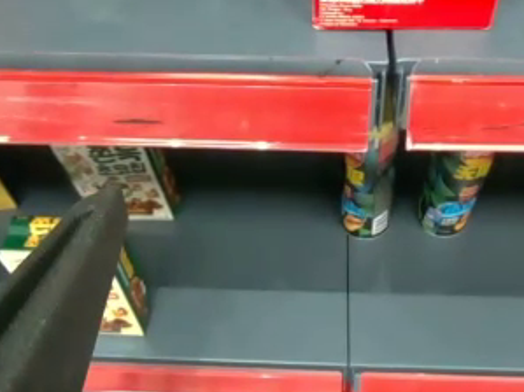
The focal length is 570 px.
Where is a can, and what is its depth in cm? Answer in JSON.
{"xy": [458, 170], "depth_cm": 66.3}
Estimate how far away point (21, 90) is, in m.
0.319
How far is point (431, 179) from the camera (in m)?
0.702
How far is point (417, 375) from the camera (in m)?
0.647
